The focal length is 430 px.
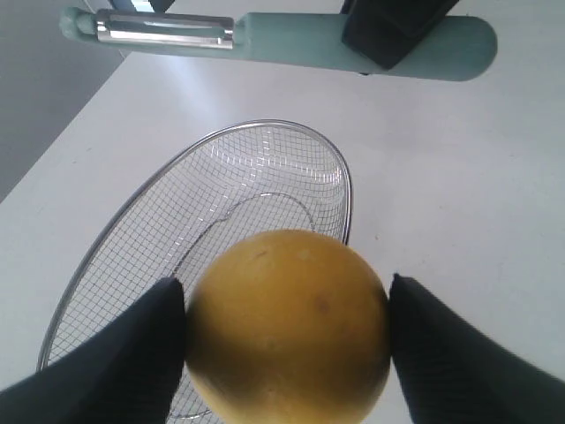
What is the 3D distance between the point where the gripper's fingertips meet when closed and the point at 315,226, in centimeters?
27.5

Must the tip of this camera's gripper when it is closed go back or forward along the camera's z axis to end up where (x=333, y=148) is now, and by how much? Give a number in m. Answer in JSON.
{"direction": "forward", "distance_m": 0.247}

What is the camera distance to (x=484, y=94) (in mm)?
440

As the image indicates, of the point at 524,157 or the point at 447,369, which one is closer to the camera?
the point at 447,369

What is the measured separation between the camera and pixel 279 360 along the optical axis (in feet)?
0.326

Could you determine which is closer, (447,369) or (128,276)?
(447,369)

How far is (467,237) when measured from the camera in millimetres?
355

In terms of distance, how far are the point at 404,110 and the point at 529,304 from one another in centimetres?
22.4

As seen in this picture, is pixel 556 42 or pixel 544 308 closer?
pixel 544 308

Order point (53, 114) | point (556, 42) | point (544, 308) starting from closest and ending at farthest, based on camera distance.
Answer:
point (544, 308) < point (556, 42) < point (53, 114)

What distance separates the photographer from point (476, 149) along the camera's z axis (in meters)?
0.404

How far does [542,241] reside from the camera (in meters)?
0.335

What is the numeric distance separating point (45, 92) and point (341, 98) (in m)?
0.691

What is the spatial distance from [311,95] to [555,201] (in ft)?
0.877

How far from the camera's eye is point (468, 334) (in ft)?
0.283

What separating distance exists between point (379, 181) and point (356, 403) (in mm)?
324

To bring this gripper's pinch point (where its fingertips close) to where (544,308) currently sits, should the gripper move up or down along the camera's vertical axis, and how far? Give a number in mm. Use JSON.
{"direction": "down", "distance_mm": 49}

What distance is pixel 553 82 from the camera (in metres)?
0.424

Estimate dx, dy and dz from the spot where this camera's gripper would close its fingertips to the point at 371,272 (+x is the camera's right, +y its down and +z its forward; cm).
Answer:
(2.3, -1.0, 0.0)

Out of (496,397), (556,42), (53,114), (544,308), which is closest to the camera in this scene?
(496,397)

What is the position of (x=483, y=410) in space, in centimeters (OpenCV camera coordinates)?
(3.1, 3.3, 6.7)

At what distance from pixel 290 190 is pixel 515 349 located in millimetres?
220

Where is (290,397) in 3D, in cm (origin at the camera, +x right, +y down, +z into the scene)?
(0.2, 4.6, 9.9)

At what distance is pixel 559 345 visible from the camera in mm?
290

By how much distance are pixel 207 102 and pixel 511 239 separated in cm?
37.0

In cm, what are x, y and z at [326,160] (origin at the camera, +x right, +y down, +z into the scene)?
(3.9, -2.8, 37.3)

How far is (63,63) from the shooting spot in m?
0.920
